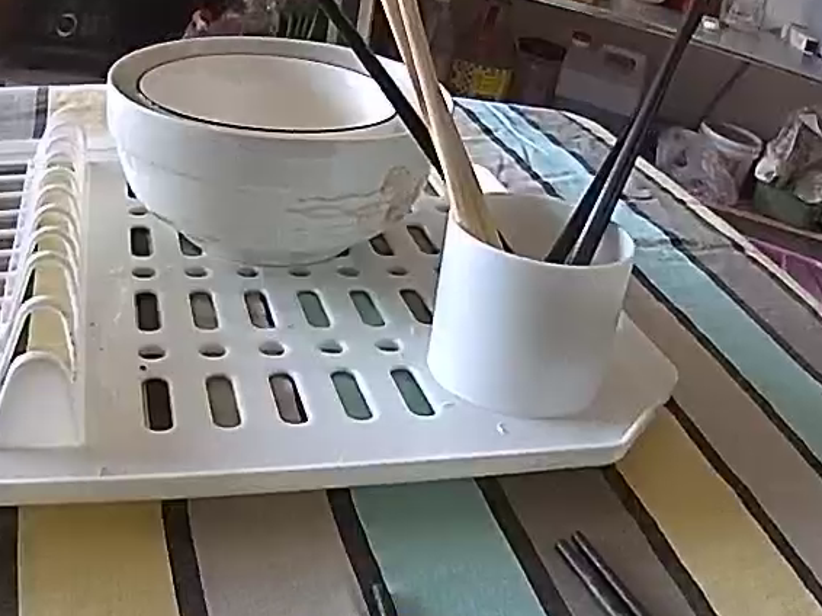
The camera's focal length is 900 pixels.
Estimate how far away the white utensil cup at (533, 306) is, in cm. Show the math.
True span ≈ 6.5 cm
Edges: (439, 285), (618, 326)
Apparent span = √((618 − 439)² + (326 − 285)²) = 184 px
Distance = focal length × true span / apparent span = 900 × 6.5 / 184 = 31.8 cm
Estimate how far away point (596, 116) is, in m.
1.57
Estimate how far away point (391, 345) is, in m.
0.36
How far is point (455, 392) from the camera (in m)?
0.33
